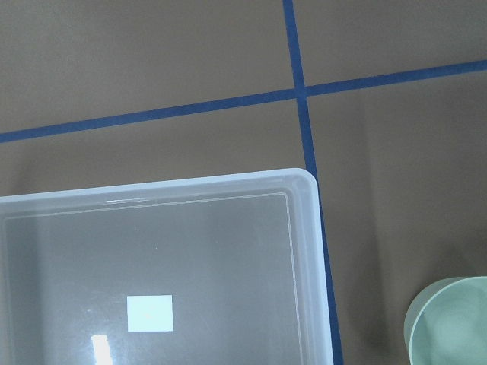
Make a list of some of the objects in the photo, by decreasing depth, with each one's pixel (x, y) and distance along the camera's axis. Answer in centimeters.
gray plastic tray: [229, 269], 34.4 cm
light green cup: [445, 323], 32.9 cm

